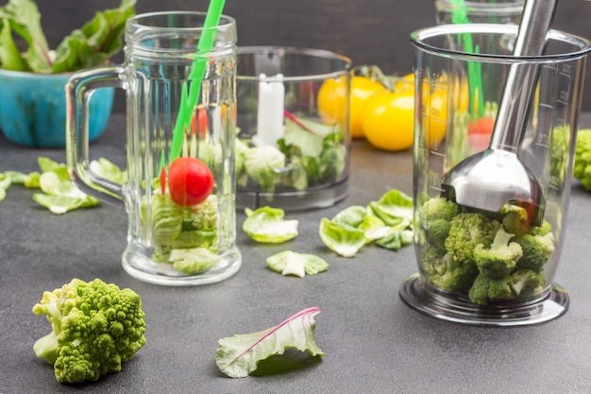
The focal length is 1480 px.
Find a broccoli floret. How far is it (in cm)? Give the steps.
Pixel: (90, 329)
Edges: (38, 356), (141, 301)
Size in the image = sqrt((141 - 38)**2 + (356 - 301)**2) = 117 px
Real size ~ 5.9 cm
Distance = focal length * real size / size in the image = 1480 * 5.9 / 117 = 74.6 cm
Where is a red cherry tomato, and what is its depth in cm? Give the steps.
Pixel: (189, 181)
Edges: (184, 157), (194, 204)
Size in the image = sqrt((194 - 184)**2 + (204 - 157)**2) = 48 px
Real size ~ 2.8 cm
Distance = focal length * real size / size in the image = 1480 * 2.8 / 48 = 86.3 cm
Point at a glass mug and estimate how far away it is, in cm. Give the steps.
Pixel: (170, 147)
Edges: (160, 13), (177, 283)
Size in the image = sqrt((177 - 160)**2 + (283 - 13)**2) = 271 px
Real size ~ 15.9 cm
Distance = focal length * real size / size in the image = 1480 * 15.9 / 271 = 86.8 cm
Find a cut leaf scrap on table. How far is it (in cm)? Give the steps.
Pixel: (267, 344)
Edges: (216, 363), (314, 326)
Size in the image = sqrt((314 - 216)**2 + (363 - 326)**2) = 105 px
Real size ~ 5.5 cm
Distance = focal length * real size / size in the image = 1480 * 5.5 / 105 = 77.5 cm
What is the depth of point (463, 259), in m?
0.807
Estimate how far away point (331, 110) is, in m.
1.029
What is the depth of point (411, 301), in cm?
84.7
